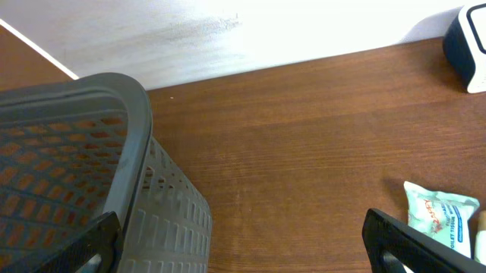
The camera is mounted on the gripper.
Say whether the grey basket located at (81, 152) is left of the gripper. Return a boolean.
True

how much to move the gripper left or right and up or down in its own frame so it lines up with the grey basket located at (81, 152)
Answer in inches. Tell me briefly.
Go 8.5 inches to the left and 3.6 inches down.

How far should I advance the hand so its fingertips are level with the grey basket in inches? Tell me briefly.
About 8.4 inches.

